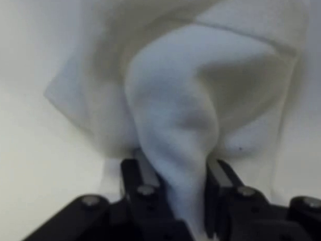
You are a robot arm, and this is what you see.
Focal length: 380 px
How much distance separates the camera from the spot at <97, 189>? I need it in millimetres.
About 201 mm.
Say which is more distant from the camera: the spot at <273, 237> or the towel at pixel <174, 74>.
The towel at pixel <174, 74>.
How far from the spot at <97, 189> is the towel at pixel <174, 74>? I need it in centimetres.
About 8.5 cm.
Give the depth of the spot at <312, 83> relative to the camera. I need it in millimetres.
About 182 mm.
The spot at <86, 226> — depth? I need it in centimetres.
About 10.4 cm.
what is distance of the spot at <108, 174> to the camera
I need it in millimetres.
About 194 mm.
